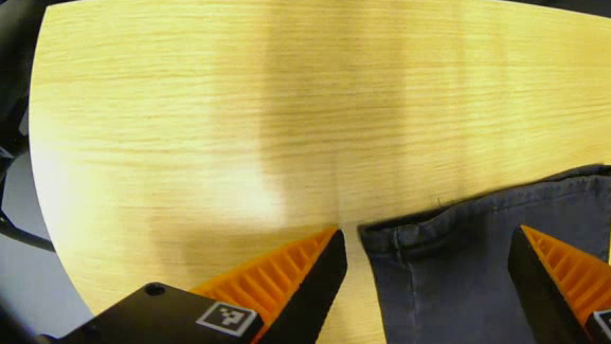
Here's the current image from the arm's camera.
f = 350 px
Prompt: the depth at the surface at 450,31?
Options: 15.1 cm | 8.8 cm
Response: 15.1 cm

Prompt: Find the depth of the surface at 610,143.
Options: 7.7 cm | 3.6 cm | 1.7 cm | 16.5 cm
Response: 16.5 cm

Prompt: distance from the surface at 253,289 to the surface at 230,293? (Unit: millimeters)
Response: 8 mm

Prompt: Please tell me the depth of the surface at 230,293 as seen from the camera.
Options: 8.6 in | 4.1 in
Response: 4.1 in

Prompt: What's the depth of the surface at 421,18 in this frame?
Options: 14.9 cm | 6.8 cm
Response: 14.9 cm

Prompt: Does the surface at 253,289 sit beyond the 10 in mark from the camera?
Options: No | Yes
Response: No

